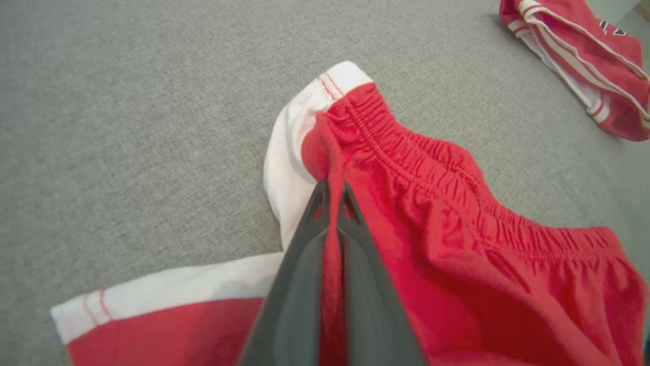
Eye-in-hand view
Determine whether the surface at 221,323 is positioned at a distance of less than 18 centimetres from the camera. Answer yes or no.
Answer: Yes.
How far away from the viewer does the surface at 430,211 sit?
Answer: 11.6 centimetres.
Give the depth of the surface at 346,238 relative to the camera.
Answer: 7.4 centimetres.
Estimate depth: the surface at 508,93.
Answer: 19.9 centimetres.
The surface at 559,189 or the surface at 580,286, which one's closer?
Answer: The surface at 580,286.
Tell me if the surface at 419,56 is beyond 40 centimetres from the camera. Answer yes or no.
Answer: No.
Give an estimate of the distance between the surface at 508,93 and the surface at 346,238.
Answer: 20.8 centimetres.
